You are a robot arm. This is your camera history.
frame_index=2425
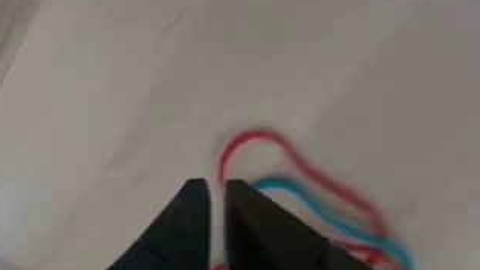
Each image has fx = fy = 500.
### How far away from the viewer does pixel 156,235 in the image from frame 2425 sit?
About 7.6 cm

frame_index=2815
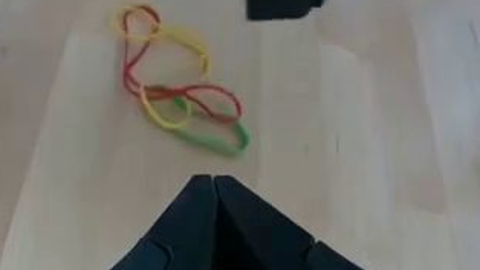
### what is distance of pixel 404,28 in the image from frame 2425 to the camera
About 15.3 cm

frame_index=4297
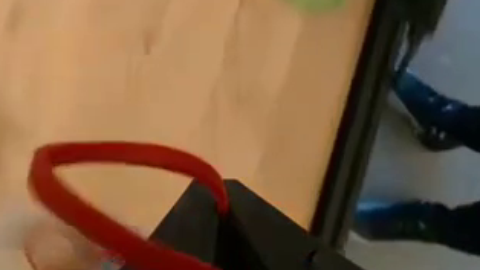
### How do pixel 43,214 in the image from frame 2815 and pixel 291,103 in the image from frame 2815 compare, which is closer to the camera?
Pixel 43,214 in the image from frame 2815

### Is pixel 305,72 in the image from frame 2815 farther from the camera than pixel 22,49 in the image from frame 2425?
Yes

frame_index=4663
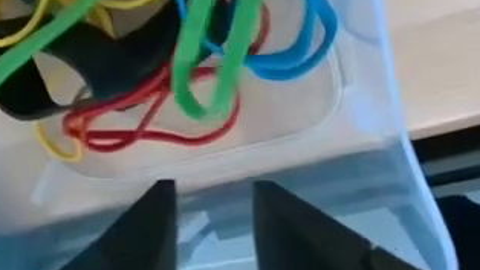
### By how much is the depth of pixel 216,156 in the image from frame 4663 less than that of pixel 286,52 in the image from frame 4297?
15.3 cm

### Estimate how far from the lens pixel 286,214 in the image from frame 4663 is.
About 8.8 cm

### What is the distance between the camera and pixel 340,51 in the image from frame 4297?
About 36.8 cm

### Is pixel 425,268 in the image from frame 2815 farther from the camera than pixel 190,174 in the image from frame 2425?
Yes

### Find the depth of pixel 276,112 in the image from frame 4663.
About 19.1 cm

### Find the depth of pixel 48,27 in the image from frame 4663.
About 12.8 cm

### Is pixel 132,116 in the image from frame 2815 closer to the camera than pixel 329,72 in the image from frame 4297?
Yes

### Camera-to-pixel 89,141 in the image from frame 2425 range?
About 16.7 cm

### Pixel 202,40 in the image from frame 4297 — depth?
About 33.5 cm

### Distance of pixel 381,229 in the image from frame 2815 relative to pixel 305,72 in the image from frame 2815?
About 12.4 cm

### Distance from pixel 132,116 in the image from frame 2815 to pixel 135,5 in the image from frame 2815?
About 9.6 cm

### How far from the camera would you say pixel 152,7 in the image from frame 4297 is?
About 32.4 cm

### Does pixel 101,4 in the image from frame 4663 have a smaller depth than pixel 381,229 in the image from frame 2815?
Yes

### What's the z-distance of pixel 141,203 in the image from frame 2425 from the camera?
About 17.9 cm

